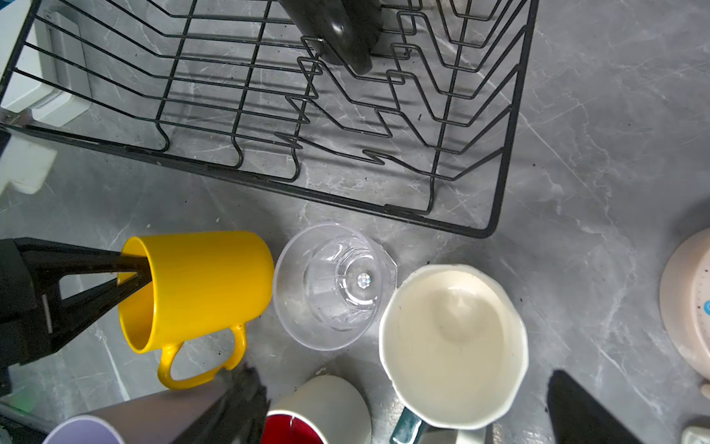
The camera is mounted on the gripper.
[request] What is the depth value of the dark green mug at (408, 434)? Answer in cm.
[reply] 18.7 centimeters
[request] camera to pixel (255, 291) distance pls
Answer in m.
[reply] 0.298 meters
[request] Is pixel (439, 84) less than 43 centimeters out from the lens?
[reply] yes
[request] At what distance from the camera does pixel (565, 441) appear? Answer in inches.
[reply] 3.0 inches
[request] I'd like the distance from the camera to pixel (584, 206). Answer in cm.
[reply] 24.6 centimeters
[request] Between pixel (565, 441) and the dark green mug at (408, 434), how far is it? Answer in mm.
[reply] 130 millimeters
